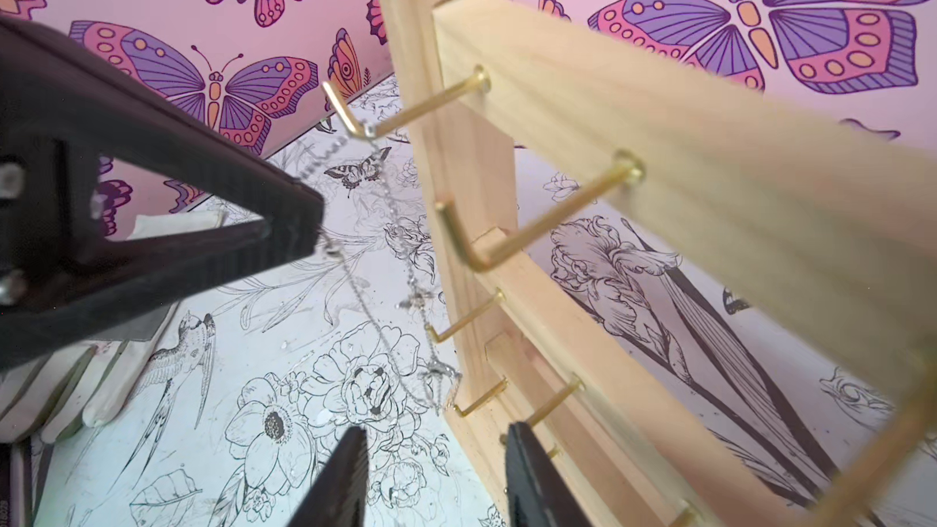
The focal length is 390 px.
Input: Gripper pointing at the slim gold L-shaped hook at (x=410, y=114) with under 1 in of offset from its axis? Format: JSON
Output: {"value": false}
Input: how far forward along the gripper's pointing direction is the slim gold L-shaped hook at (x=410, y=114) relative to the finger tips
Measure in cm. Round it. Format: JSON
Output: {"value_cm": 4}
